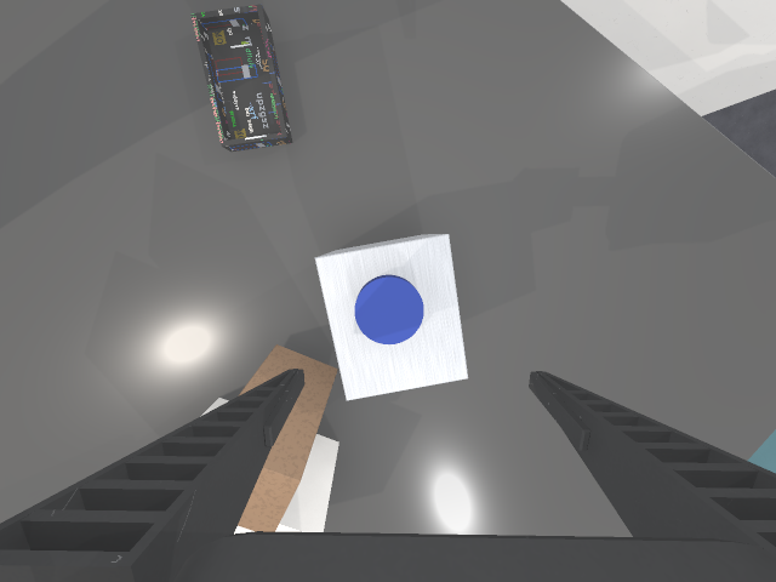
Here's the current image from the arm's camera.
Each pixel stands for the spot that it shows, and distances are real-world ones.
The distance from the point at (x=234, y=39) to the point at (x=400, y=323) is 19.9 cm.
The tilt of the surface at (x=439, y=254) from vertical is 90 deg.
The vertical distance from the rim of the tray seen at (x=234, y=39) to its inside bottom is 1.0 cm.
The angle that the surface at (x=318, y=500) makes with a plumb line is 0 deg.
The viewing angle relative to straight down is 11 deg.
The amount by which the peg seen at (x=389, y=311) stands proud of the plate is 0.8 cm.
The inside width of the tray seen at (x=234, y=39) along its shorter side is 3.5 cm.
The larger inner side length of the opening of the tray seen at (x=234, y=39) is 6.5 cm.
